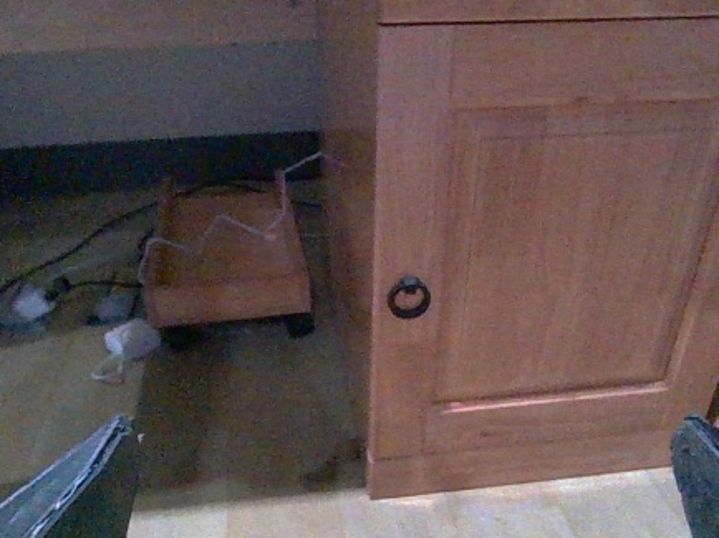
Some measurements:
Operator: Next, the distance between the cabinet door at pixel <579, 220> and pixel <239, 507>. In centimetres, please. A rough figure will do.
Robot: 50 cm
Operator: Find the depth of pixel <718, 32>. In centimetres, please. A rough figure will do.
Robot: 54 cm
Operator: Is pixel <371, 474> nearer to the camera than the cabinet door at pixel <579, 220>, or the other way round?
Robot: the cabinet door at pixel <579, 220>
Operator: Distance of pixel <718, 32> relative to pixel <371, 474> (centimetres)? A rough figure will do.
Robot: 54 cm
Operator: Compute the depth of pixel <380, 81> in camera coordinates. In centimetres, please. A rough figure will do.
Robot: 53 cm
